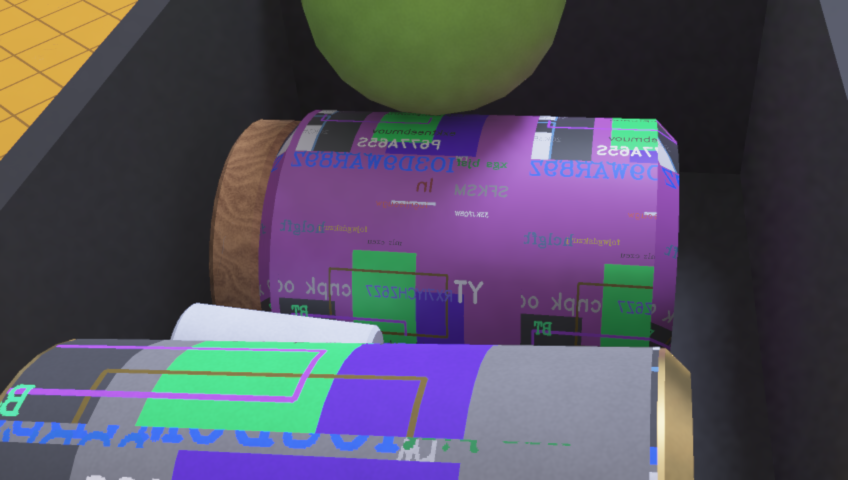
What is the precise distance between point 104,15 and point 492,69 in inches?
14.45

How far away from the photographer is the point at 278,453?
15.1 centimetres

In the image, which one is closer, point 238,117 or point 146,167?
point 146,167

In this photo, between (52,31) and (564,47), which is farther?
(52,31)

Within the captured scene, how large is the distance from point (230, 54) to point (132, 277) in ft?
0.315

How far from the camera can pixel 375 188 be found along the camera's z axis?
263mm

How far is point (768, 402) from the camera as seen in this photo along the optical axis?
11.60 inches

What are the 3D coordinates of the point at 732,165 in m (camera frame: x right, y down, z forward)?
(0.123, -0.030, 0.385)

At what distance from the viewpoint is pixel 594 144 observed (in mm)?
263

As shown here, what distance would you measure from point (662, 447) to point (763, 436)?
168 millimetres

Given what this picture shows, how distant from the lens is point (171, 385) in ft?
0.543

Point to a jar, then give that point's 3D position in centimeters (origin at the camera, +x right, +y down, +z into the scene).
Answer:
(454, 227), at (0.8, -0.3, 25.6)

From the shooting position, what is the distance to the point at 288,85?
0.388 meters

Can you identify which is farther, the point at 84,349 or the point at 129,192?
the point at 129,192

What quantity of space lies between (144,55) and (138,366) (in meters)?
0.125

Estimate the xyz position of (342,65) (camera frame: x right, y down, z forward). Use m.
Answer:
(-0.022, -0.048, 0.266)

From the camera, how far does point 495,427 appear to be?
146 millimetres

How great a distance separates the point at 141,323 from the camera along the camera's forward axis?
27.5cm
